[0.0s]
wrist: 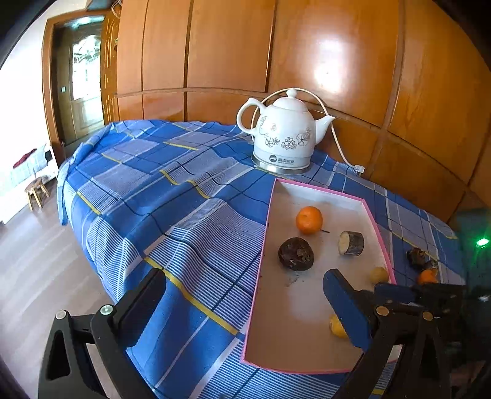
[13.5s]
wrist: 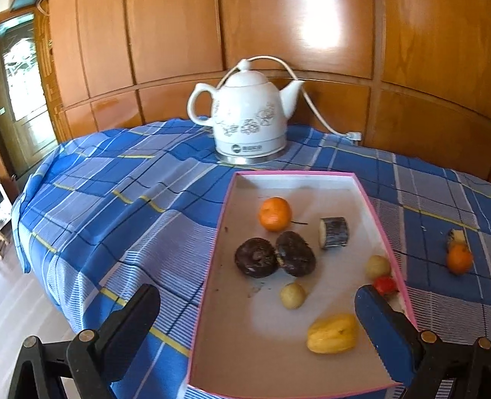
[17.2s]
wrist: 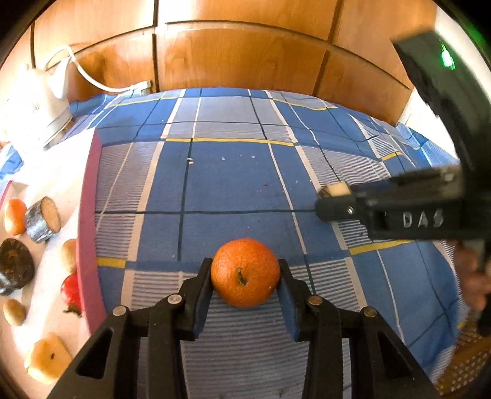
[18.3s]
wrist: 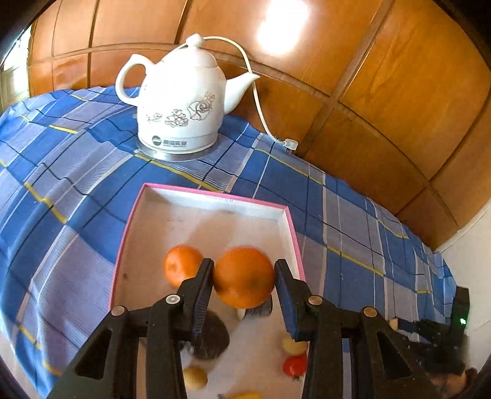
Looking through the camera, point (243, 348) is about 15 cm away.
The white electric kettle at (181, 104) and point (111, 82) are 46 cm apart.
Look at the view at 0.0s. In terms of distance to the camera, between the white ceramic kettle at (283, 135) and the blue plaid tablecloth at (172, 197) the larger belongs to the white ceramic kettle.
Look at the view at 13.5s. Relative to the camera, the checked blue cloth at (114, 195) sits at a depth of 38 cm.
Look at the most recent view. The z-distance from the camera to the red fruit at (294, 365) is 14 cm.
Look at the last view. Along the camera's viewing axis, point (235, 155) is 34 cm out.
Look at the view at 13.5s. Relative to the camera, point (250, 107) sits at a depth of 39 cm.
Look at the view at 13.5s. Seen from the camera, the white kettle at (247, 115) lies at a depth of 40 cm.
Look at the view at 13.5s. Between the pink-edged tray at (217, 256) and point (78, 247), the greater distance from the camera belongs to point (78, 247).
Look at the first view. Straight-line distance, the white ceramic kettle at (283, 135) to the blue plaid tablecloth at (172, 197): 26 cm.
